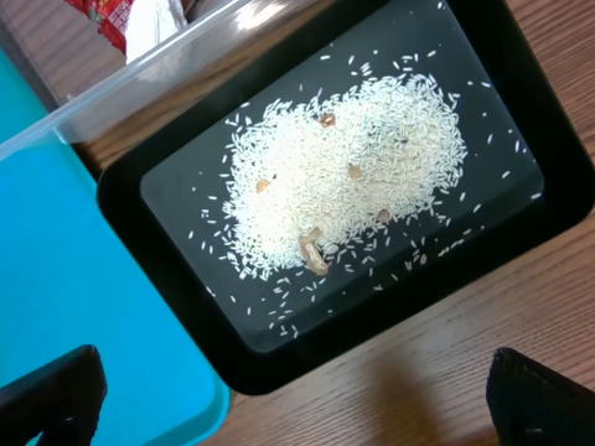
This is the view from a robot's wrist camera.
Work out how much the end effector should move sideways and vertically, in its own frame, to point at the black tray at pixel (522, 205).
right 15.9 centimeters; down 3.5 centimeters
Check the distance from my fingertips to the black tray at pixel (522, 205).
25.1 centimeters
